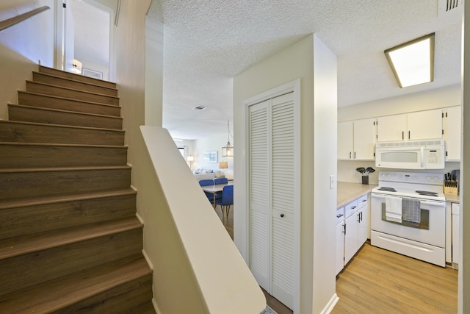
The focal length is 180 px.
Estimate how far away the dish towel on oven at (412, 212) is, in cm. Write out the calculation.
Endpoints: (411, 198), (411, 223)
Physical size ≈ 33.3 cm
Size in pixels = 223 - 198 = 25 px
Distance from the camera = focal length * physical size / size in pixels = 180 * 33.3 / 25 = 239.8 cm
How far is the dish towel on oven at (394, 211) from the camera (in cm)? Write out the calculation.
Endpoints: (393, 196), (393, 221)
Physical size ≈ 35.8 cm
Size in pixels = 221 - 196 = 25 px
Distance from the camera = focal length * physical size / size in pixels = 180 * 35.8 / 25 = 257.8 cm
